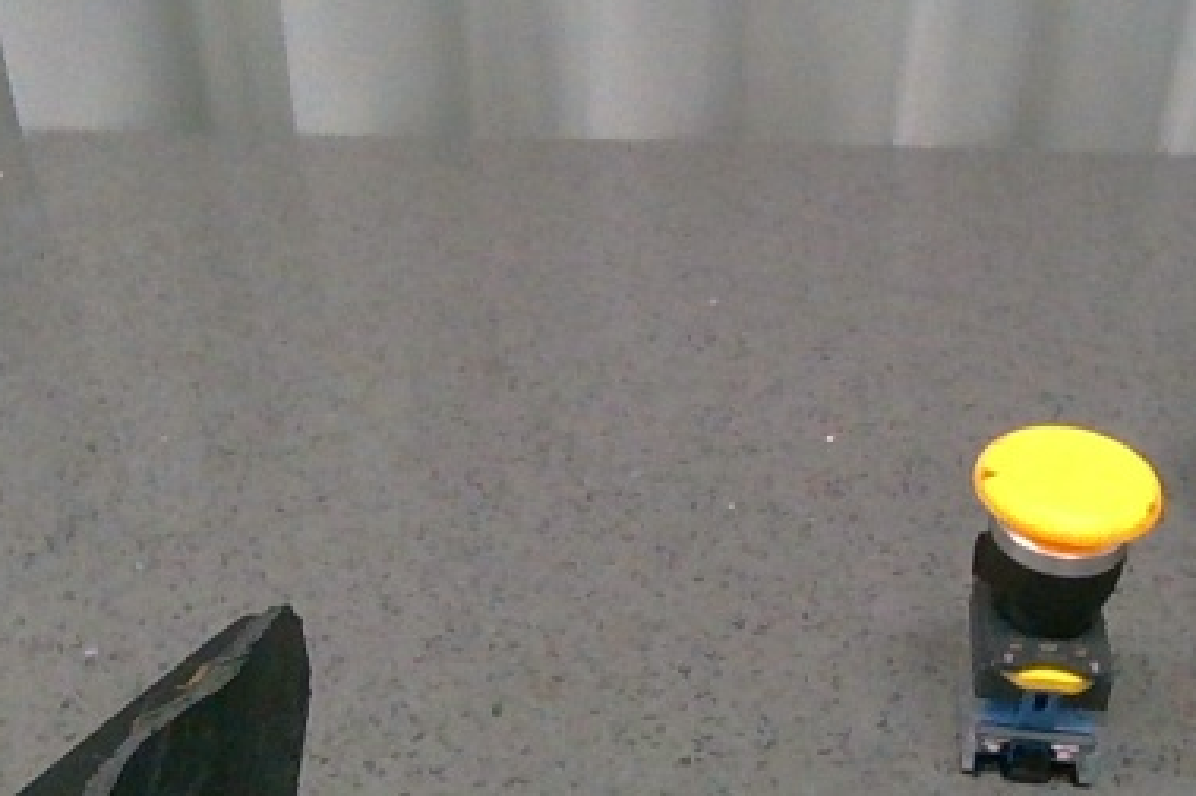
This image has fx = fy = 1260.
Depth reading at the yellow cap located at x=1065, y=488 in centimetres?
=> The camera is separated from the yellow cap located at x=1065, y=488 by 26.3 centimeters.
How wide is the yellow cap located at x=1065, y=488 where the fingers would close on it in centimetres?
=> The yellow cap located at x=1065, y=488 is roughly 3.8 centimeters across.
